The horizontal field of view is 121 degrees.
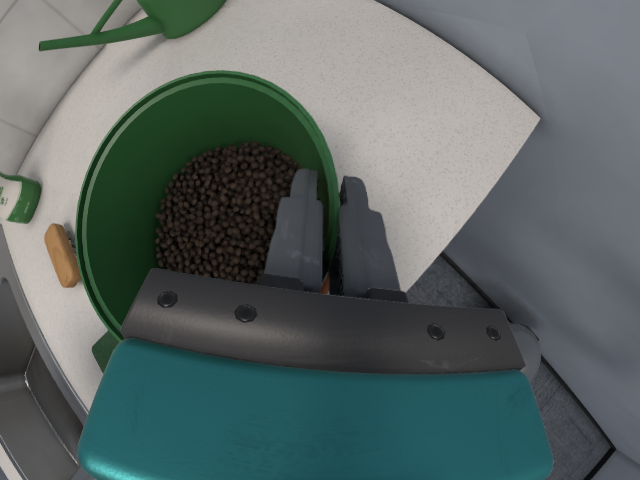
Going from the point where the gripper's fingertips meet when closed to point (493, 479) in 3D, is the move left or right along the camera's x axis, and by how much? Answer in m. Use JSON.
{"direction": "right", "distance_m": 0.029}

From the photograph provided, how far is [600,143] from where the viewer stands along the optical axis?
218 millimetres

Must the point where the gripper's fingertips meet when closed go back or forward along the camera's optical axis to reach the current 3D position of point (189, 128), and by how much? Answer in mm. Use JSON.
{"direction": "forward", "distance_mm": 24}

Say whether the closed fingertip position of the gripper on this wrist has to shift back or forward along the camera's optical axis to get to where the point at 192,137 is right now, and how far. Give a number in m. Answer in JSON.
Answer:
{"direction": "forward", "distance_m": 0.033}

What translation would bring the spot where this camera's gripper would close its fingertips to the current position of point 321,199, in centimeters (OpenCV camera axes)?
(-0.2, -0.2, 2.7)

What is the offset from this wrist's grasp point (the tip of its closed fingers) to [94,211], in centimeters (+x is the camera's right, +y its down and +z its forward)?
(-13.9, 0.5, -0.5)

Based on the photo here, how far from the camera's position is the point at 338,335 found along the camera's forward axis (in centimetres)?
6.1

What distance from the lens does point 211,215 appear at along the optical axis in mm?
196

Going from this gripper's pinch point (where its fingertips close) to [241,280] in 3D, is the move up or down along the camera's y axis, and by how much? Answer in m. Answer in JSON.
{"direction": "down", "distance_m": 0.047}

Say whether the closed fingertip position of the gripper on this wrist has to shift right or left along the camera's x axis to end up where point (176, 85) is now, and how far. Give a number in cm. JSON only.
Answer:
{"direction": "left", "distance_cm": 8.2}

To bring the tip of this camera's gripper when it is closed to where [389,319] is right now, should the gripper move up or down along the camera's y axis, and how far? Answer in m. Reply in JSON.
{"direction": "down", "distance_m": 0.040}

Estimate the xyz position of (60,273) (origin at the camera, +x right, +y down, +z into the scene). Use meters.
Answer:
(-0.332, 0.043, 0.288)

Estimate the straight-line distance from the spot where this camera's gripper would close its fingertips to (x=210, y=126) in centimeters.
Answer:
9.6

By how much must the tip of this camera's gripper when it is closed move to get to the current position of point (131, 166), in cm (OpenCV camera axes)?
(-12.4, -2.6, 1.4)

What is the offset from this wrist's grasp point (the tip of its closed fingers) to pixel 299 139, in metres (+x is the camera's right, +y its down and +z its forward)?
(-0.014, -0.031, 0.003)

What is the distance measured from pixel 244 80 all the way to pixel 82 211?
0.120 m

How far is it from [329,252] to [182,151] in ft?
0.462

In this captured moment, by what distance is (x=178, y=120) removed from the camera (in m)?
0.165

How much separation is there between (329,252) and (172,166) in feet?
0.479

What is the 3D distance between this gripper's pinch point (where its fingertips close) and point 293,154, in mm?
53
